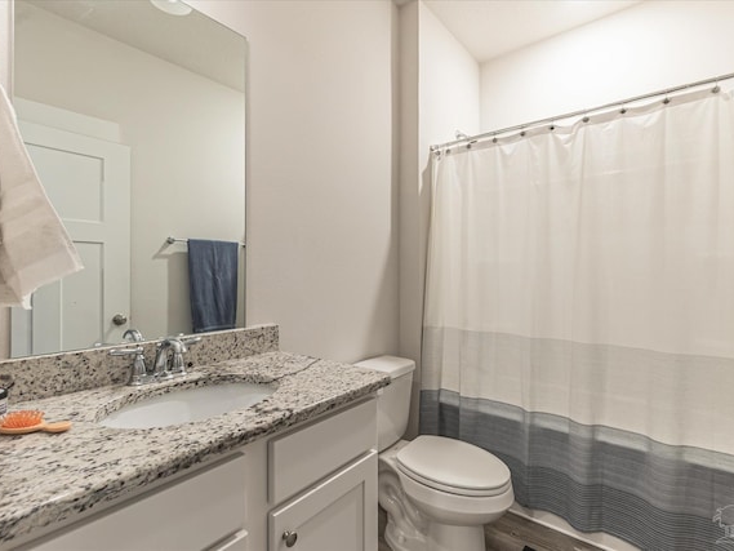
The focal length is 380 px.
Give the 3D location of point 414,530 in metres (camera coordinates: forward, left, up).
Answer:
(1.57, -0.20, -1.06)

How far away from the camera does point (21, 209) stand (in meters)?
0.67

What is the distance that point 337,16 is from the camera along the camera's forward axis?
170cm

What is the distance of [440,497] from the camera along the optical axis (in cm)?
136

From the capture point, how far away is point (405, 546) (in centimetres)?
157

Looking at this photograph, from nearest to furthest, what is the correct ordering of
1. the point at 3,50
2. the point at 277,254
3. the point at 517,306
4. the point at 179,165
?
the point at 3,50
the point at 179,165
the point at 277,254
the point at 517,306

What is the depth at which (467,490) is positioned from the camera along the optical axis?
4.37ft

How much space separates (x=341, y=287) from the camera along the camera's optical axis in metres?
1.74

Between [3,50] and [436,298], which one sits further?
[436,298]

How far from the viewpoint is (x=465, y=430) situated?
1.89 meters

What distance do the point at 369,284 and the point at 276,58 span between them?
1048mm

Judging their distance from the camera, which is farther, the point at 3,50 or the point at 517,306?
the point at 517,306

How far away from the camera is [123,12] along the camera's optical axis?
3.59 ft

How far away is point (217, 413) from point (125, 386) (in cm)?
24

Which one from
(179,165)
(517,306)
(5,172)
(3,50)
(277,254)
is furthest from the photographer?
(517,306)

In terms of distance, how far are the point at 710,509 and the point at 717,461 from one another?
173mm

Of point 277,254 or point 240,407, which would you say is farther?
point 277,254

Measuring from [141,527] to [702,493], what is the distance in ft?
5.78

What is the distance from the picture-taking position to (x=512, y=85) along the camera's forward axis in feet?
8.19

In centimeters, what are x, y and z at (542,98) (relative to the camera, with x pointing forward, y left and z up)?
(238, -112, 112)

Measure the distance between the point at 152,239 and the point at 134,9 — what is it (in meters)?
0.67

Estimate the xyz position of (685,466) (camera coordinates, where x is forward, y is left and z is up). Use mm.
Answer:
(1361, -1170, -700)

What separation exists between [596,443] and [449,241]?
111 cm
